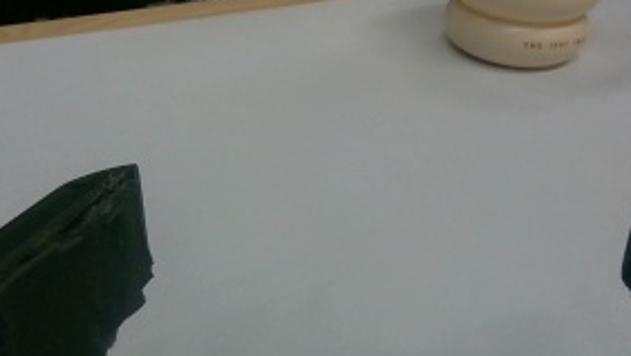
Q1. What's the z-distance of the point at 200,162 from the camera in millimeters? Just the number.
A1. 253

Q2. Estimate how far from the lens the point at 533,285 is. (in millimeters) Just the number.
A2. 189

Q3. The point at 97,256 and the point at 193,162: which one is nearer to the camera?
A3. point at 97,256

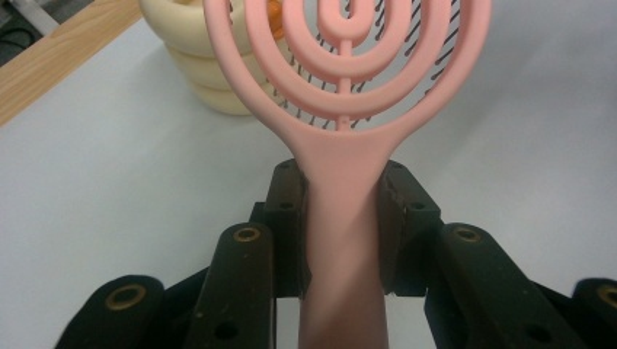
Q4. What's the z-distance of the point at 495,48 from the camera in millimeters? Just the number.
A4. 268

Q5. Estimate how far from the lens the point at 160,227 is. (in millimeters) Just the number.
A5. 230

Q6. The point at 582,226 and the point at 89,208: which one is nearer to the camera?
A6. point at 582,226

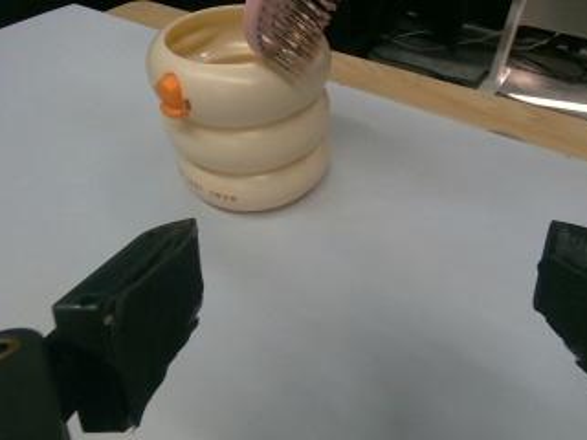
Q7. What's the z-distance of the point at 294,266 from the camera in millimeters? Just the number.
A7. 233

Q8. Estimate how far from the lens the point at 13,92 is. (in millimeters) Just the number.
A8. 386

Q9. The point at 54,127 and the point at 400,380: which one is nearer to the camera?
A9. point at 400,380

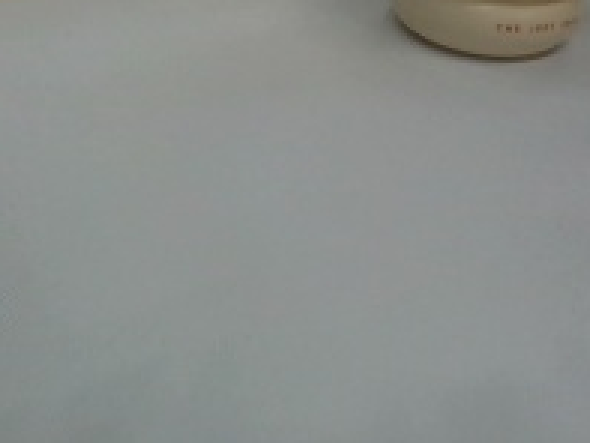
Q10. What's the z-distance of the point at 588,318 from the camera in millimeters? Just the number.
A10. 215

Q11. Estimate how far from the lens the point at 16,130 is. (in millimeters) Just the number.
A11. 271

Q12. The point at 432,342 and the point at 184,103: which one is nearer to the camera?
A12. point at 432,342

